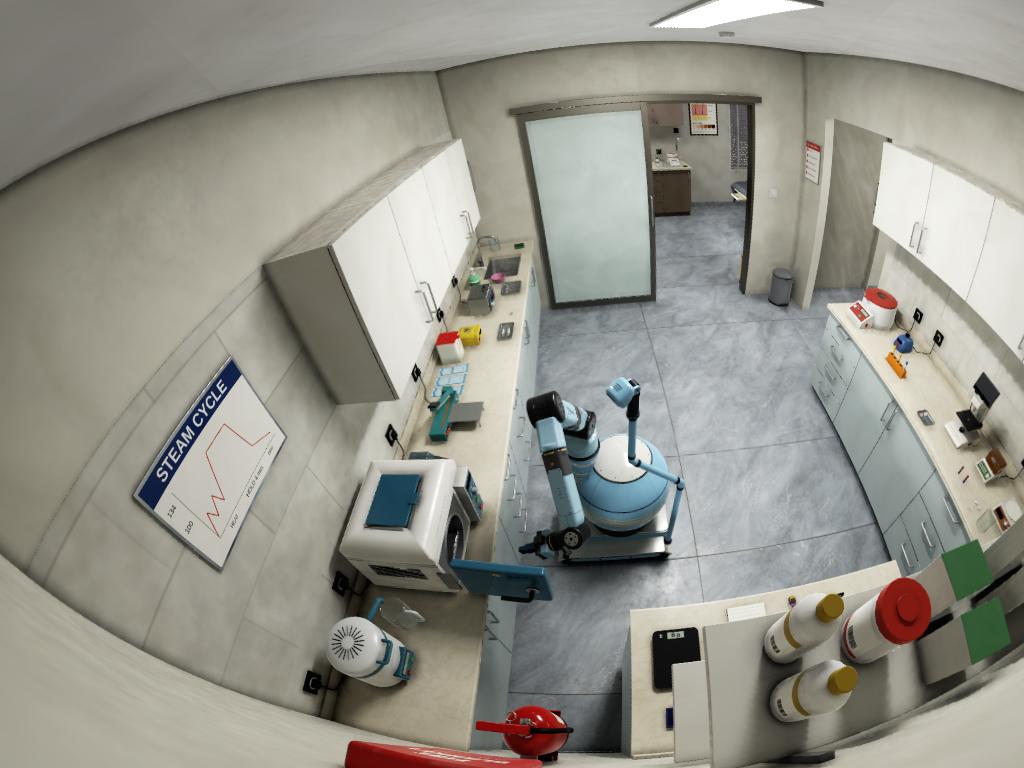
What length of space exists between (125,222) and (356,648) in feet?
4.607

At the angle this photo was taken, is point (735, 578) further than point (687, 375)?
No

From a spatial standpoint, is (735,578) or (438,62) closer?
(735,578)

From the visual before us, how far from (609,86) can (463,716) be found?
14.121 ft

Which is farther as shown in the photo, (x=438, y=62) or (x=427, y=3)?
(x=438, y=62)

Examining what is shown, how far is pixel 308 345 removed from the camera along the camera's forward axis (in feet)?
4.628

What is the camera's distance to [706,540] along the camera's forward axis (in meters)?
2.290

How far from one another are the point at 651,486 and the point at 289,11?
218.6 cm

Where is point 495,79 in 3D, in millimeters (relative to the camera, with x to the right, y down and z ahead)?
(-145, -2676, 3016)

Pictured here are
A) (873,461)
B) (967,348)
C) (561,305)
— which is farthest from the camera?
(561,305)

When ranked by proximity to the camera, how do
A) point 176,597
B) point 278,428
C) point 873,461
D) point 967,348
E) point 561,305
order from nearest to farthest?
point 176,597, point 278,428, point 967,348, point 873,461, point 561,305

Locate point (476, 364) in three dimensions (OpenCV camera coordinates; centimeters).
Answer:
(-22.4, -12.3, 264.3)

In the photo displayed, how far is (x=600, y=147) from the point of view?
3329 mm

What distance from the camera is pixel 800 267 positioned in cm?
364.7

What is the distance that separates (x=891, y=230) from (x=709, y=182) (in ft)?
16.569

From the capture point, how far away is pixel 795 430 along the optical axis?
2.714 m

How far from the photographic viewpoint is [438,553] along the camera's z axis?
1.375 m

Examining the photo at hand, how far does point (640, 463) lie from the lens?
1685 mm

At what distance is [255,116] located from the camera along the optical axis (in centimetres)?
107.7

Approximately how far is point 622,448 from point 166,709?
202.3cm

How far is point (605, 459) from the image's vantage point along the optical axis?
2022 mm

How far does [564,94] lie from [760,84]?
1861 mm

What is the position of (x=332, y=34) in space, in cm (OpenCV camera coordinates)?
(-47.5, -92.6, 76.7)
